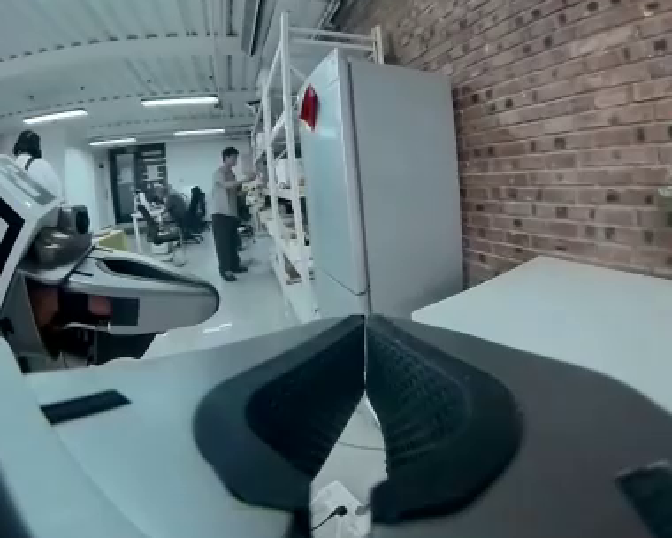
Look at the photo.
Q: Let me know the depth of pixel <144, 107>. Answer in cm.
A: 379.8 centimetres
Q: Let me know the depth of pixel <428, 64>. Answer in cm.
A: 104.6 centimetres
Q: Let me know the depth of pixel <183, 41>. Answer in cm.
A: 229.9 centimetres
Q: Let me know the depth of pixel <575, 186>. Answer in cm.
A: 64.6 centimetres
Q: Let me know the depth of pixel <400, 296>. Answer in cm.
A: 106.3 centimetres
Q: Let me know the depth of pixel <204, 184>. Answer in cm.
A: 483.3 centimetres
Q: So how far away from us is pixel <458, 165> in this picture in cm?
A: 109.3 centimetres
